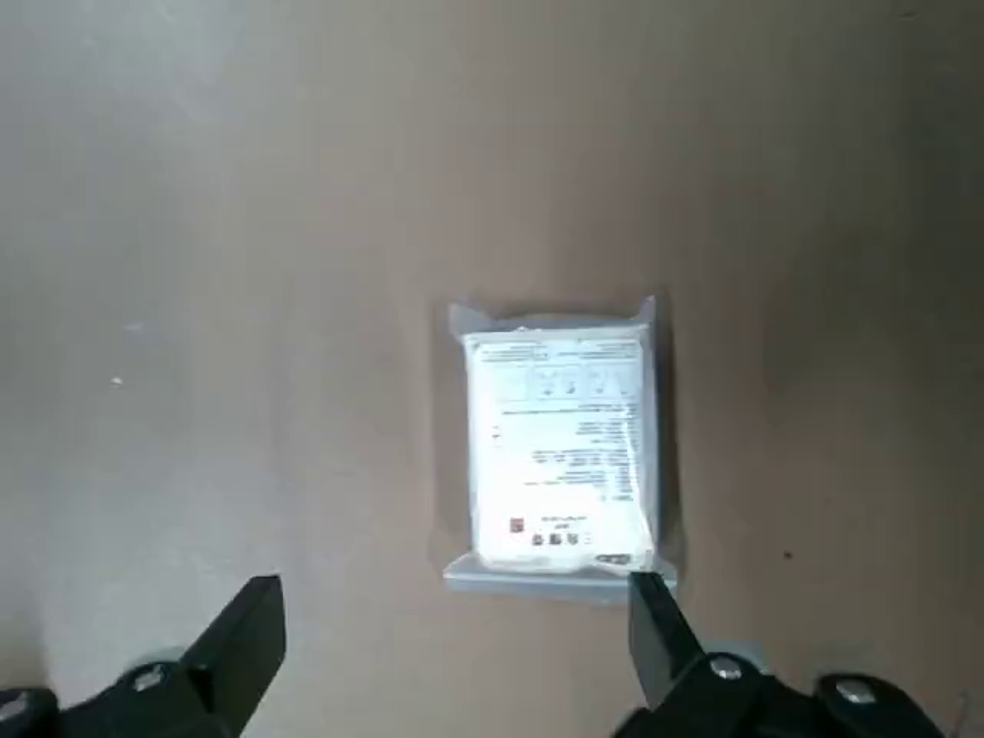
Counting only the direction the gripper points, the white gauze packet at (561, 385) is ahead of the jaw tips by 8.1 cm.
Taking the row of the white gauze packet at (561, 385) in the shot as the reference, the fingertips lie below it.
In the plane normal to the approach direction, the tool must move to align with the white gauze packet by 3.4 cm to the right and 4.0 cm up.
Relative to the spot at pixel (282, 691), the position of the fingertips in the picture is higher.
